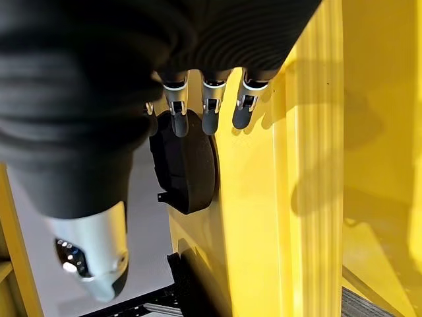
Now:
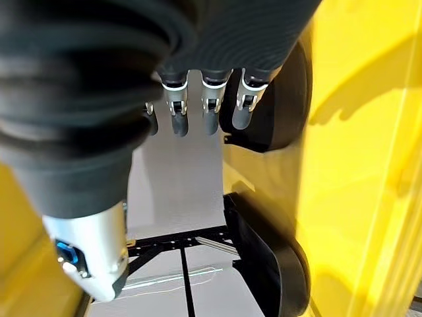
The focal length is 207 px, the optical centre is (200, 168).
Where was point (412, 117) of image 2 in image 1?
[286, 174]
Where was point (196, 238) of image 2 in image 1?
[144, 305]
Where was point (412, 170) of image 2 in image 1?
[298, 221]
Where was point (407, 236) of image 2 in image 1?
[313, 286]
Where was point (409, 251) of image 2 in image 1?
[321, 301]
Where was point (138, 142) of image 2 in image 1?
on the gripper
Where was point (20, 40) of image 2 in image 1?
on the gripper
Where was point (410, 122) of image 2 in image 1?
[286, 178]
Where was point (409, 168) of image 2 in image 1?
[295, 219]
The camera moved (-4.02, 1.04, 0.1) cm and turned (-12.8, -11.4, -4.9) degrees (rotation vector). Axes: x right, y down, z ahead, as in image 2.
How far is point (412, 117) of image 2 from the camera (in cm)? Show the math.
In image 1: (286, 174)
Lens distortion: small
With the camera's turn undone = (286, 174) rotated by (12.8, 11.4, 4.9) degrees = (343, 135)
Shift in x = 343 - 412 = -69 px
Pixels from centre = 343 - 200 = 143 px
Depth = (focal length * move right - pixels from centre * move ahead) / shift = (207 * (-4.02) - 143 * 0.1) / (-69) = (-832.14 - 14.3) / (-69) = -846.44 / (-69) = 12.3 cm
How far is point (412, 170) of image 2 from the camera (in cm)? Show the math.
In image 1: (298, 221)
Lens distortion: small
With the camera's turn undone = (298, 221) rotated by (12.8, 11.4, 4.9) degrees = (346, 188)
Shift in x = 346 - 412 = -66 px
Pixels from centre = 346 - 200 = 146 px
Depth = (focal length * move right - pixels from centre * move ahead) / shift = (207 * (-4.02) - 146 * 0.1) / (-66) = (-832.14 - 14.6) / (-66) = -846.74 / (-66) = 12.8 cm
